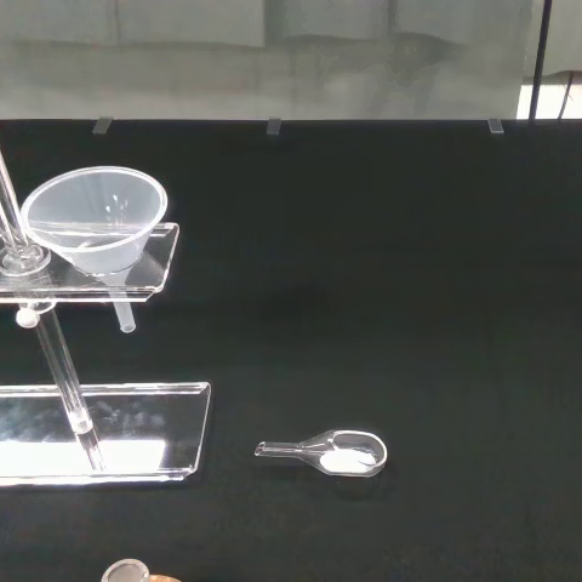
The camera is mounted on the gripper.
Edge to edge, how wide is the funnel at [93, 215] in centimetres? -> 8.0
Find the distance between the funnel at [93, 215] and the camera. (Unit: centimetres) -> 50.8
